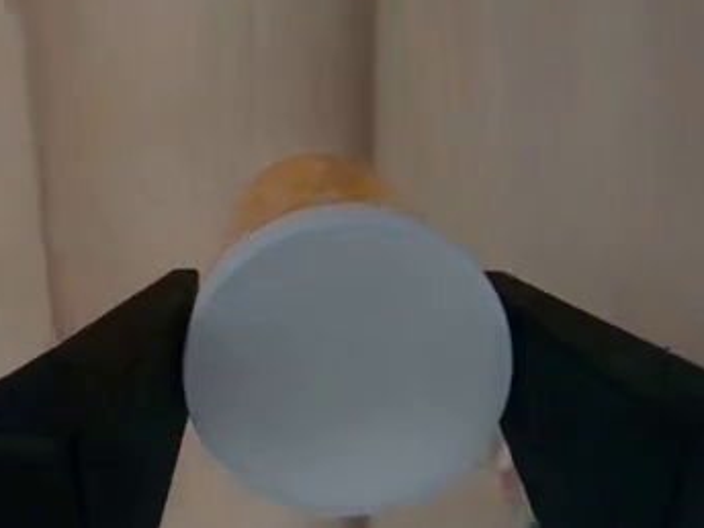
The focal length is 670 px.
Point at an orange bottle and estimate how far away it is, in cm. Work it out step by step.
Position in the image: (344, 355)
Opposite edges: (196, 295), (508, 388)
Apparent span = sqrt((508 - 196)**2 + (388 - 295)**2) = 326 px
Real span ~ 4.4 cm
Depth = focal length * real span / apparent span = 670 * 4.4 / 326 = 9.0 cm
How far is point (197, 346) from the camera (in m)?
0.087
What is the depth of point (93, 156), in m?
0.240
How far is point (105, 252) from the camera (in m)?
0.249
